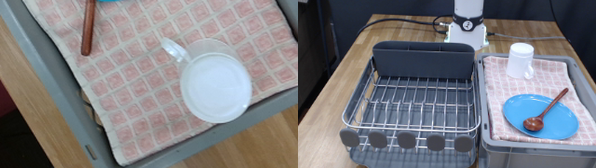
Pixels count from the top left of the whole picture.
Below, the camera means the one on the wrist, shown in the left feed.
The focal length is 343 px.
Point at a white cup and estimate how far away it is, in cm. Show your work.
Location: (214, 84)
Opposite edges: (180, 86), (240, 62)
Size in the image = sqrt((240 - 180)^2 + (86 - 62)^2) = 65 px
Real size: about 6.1 cm
Depth = focal length * real size / size in the image = 343 * 6.1 / 65 = 32.2 cm
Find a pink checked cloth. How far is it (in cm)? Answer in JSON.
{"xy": [208, 1], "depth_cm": 39.2}
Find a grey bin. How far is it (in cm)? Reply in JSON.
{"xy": [50, 72], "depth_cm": 39.9}
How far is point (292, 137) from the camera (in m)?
0.51
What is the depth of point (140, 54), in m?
0.41
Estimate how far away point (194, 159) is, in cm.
52.3
